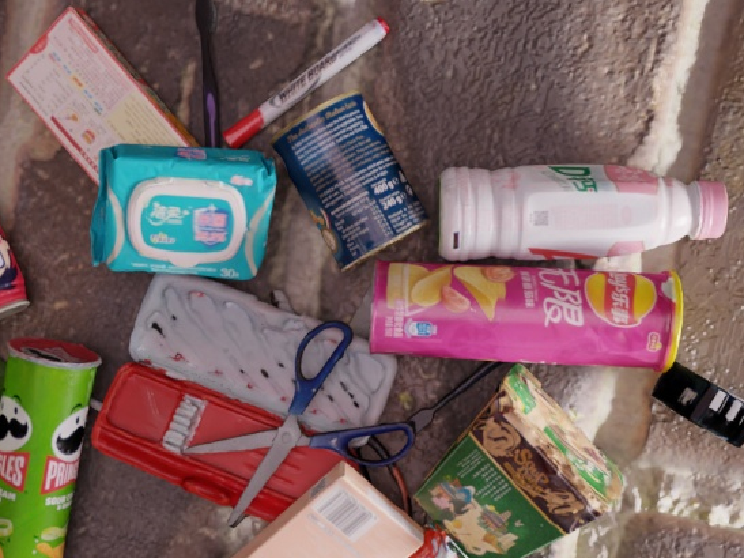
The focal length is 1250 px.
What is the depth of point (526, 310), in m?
0.851
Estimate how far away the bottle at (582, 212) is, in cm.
88.7
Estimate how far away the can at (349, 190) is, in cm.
90.6
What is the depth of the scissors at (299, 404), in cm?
91.5
